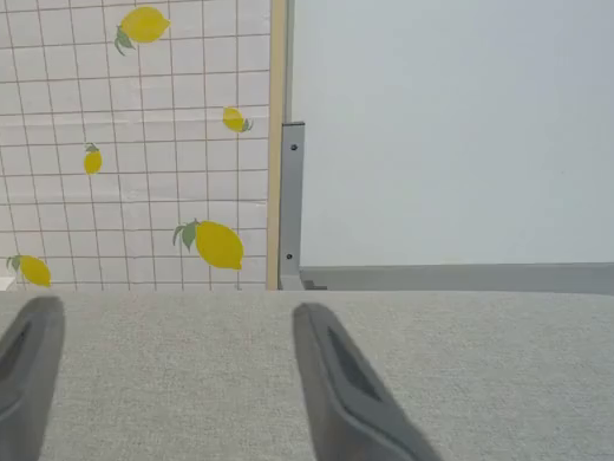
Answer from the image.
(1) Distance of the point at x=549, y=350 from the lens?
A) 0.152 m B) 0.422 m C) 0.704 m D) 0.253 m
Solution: B
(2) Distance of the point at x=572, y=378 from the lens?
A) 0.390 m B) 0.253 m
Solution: A
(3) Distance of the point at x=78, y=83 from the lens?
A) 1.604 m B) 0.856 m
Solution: B
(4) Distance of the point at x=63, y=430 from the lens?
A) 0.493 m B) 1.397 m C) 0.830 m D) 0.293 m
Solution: D
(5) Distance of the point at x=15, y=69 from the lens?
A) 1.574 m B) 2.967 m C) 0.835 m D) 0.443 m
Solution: C
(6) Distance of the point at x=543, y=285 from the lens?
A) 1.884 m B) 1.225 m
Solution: B
